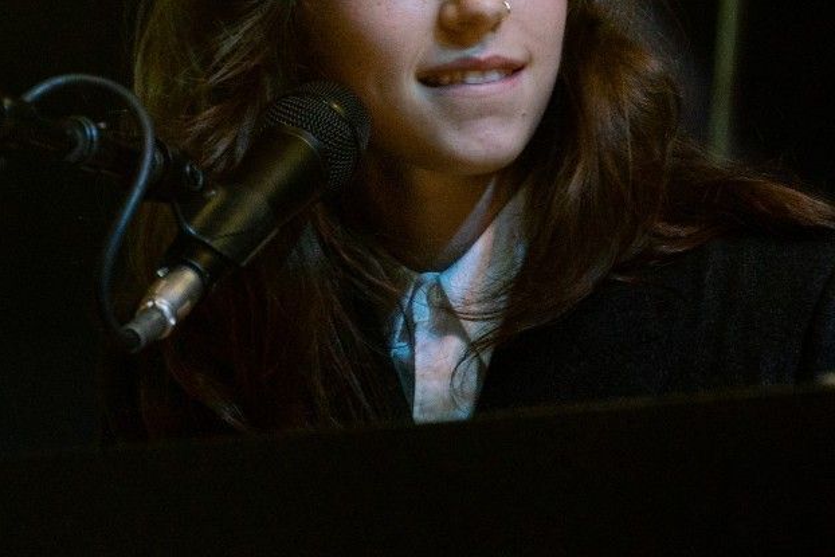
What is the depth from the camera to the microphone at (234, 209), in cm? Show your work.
Edge pixels: (355, 97), (120, 333)
Real size across the line of sight ≈ 15.2 cm
Apparent size = √((355 − 120)² + (333 − 97)²) = 333 px
Focal length ≈ 9470 px
Depth = focal length × real size / apparent size = 9470 × 15.2 / 333 = 432.3 cm
